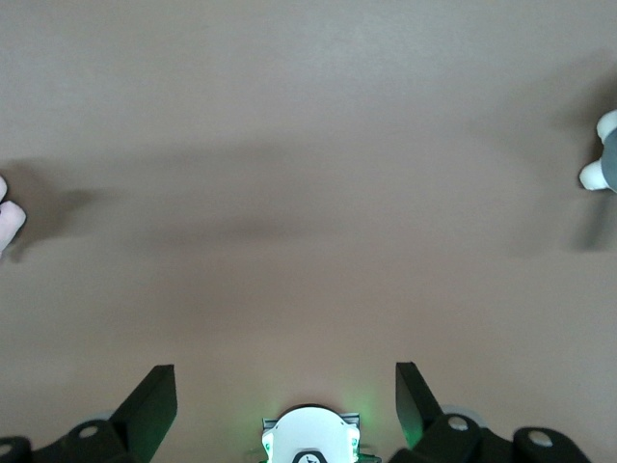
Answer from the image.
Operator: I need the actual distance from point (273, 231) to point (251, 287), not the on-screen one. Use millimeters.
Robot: 104 mm.
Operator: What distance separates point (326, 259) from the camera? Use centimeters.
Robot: 59.1 cm.
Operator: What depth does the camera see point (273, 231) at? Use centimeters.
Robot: 57.4 cm.
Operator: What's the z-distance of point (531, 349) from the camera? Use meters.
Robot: 0.659 m.
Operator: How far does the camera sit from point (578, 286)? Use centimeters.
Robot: 61.5 cm.
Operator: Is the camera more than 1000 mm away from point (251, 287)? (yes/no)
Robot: No.
